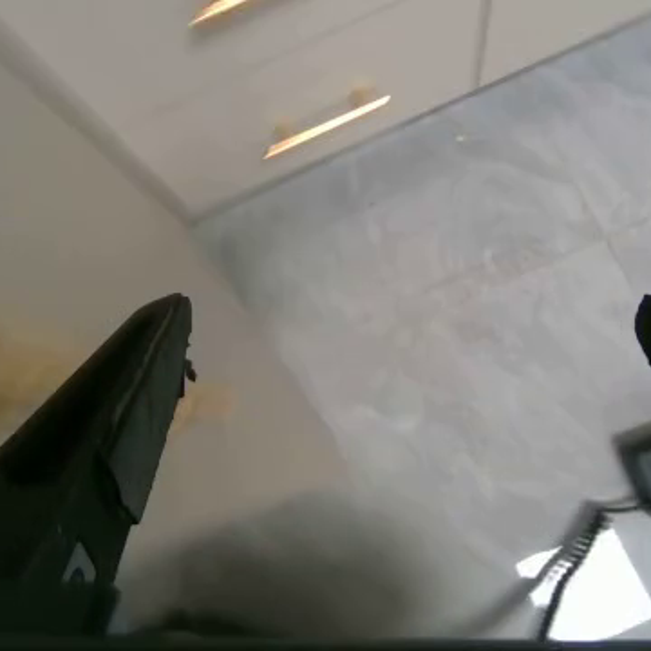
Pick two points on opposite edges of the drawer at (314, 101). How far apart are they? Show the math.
True span: about 41.4 cm
Opposite edges: (158, 174), (475, 28)
Span in the image = sqrt((475 - 158)^2 + (174 - 28)^2) = 349 px
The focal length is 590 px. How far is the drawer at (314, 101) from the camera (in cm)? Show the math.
Distance from the camera = focal length * true span / span in the image = 590 * 41.4 / 349 = 70.0 cm
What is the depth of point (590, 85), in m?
0.895
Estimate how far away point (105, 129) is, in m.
0.589
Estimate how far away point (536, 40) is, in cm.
78.5
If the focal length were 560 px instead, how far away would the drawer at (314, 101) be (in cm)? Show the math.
Distance from the camera = focal length * true span / span in the image = 560 * 41.4 / 349 = 66.4 cm
